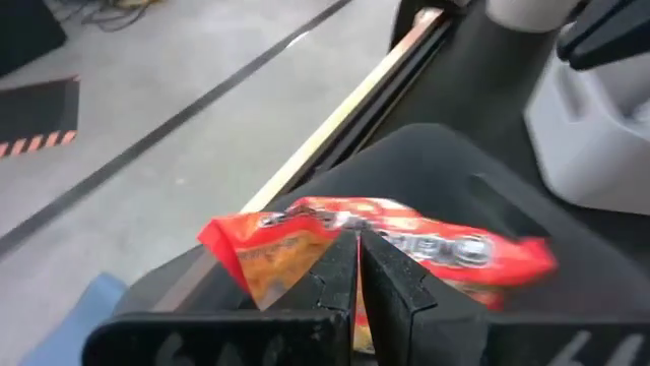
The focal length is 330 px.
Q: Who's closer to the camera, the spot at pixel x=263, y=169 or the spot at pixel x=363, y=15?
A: the spot at pixel x=263, y=169
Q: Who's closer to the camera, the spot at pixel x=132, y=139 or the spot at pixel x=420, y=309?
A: the spot at pixel x=420, y=309
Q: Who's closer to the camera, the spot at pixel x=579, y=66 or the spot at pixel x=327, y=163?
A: the spot at pixel x=579, y=66
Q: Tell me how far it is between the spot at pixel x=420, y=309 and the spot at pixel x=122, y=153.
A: 159 cm
